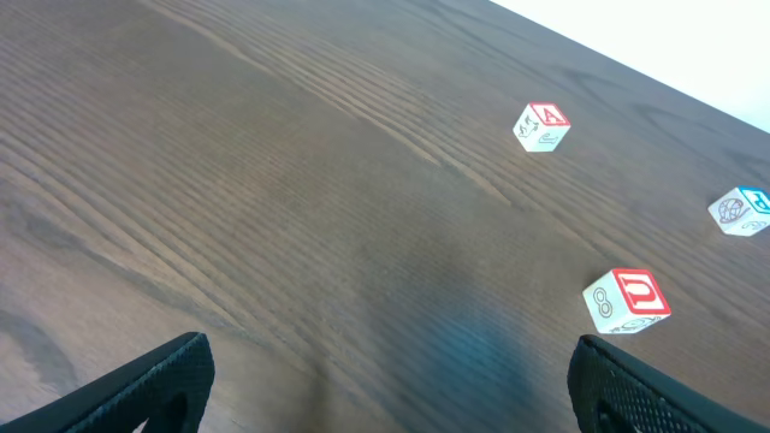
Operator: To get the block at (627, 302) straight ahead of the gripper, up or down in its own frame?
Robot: To aim directly at the block at (627, 302), the end effector must shift, in its own frame, down.
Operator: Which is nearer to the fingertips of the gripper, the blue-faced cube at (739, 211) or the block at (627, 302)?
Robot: The block is closer.
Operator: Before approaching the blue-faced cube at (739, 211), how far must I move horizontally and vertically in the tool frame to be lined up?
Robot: The gripper should go 0.297 m to the right and 0.067 m down.
